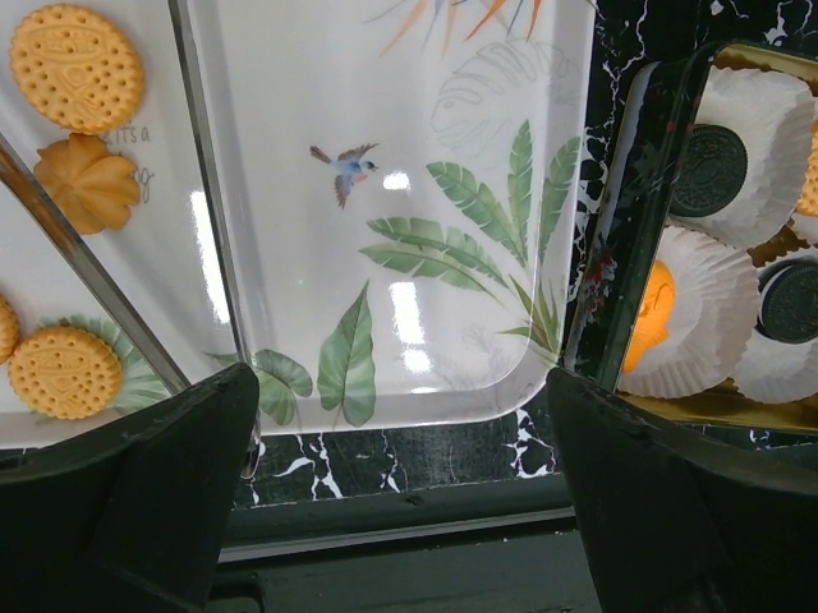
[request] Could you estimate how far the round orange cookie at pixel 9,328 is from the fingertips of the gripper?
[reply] 19.8 cm.
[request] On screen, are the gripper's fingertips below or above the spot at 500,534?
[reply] Above.
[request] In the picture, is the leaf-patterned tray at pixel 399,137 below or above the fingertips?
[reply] Above.
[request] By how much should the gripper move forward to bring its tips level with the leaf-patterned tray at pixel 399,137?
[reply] 13.2 cm.
